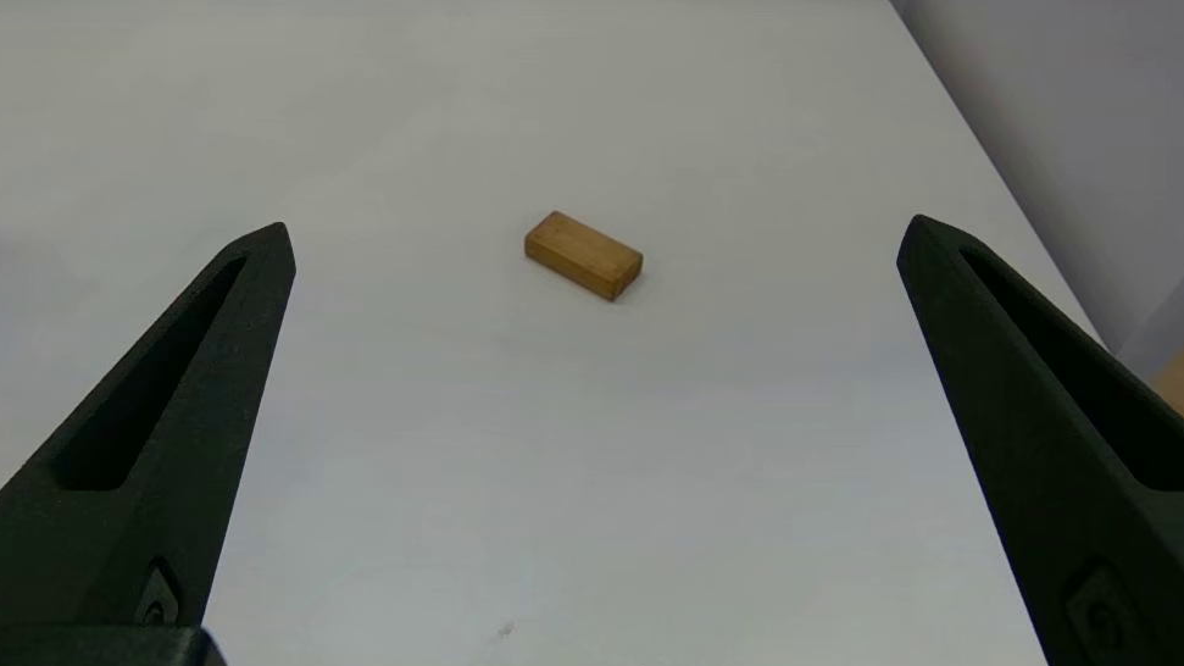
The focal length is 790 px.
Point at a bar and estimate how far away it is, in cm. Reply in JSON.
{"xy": [585, 255], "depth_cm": 42.4}
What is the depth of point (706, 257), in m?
0.450
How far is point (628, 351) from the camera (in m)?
0.400
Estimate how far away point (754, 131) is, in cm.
54.7
